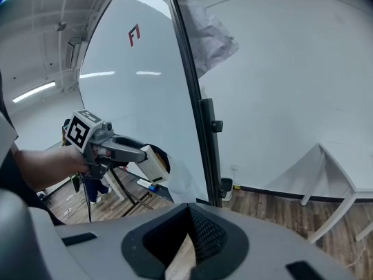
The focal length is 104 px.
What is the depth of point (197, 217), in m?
0.084
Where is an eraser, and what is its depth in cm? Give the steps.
Location: (152, 162)
Edge pixels: (142, 172), (160, 159)
Span in pixels = sqrt((160 - 142)^2 + (172 - 159)^2) = 22 px
Actual span ≈ 5.7 cm
Distance = focal length * actual span / span in pixels = 104 * 5.7 / 22 = 26.9 cm
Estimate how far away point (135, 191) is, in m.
1.744
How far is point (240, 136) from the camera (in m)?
1.017
